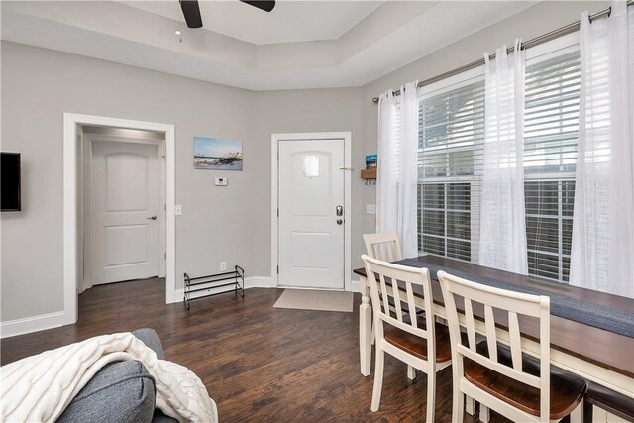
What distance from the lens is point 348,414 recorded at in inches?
65.9

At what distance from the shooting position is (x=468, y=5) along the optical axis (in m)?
2.16

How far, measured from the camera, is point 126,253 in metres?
4.21

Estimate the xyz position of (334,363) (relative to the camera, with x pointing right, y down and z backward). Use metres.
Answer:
(0.13, 1.13, -2.19)

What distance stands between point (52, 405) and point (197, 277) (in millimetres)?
3124

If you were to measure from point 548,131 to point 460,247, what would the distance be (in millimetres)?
1127

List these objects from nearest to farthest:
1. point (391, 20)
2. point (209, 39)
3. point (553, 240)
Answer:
1. point (553, 240)
2. point (391, 20)
3. point (209, 39)

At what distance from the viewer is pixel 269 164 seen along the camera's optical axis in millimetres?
3887

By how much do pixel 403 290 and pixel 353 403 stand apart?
0.76 metres

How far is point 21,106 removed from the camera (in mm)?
2594

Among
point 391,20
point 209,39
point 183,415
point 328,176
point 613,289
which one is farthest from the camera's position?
point 328,176

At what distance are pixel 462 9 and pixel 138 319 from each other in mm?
3943

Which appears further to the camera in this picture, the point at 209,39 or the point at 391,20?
the point at 209,39

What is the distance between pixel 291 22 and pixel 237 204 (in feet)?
7.02

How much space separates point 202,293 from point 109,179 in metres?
2.12

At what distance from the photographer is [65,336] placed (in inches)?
102

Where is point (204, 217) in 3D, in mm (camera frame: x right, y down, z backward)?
(-1373, 73, -3574)

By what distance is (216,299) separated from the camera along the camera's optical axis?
351 centimetres

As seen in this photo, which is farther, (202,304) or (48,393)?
(202,304)

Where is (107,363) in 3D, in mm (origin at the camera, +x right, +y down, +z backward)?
(-502, 363, -701)

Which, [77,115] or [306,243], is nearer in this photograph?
[77,115]

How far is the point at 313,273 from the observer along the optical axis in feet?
12.7

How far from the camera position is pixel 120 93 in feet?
9.96
